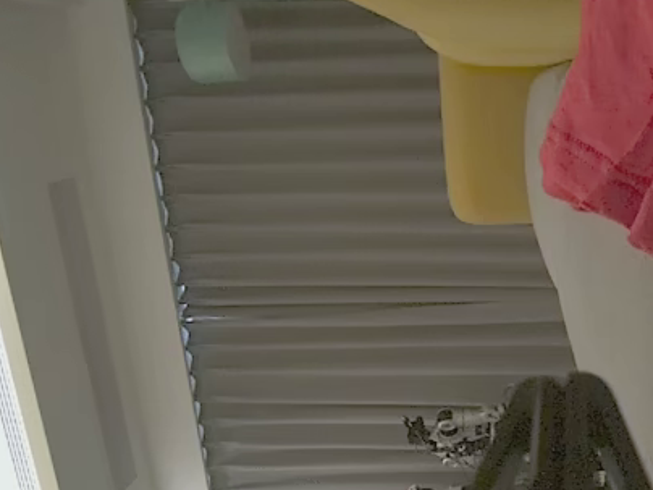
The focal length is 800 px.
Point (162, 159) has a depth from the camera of 4.24 m.
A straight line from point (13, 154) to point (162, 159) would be 0.72 m long.
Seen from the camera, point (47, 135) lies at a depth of 3.95 m.
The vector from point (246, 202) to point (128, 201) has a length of 0.53 m.
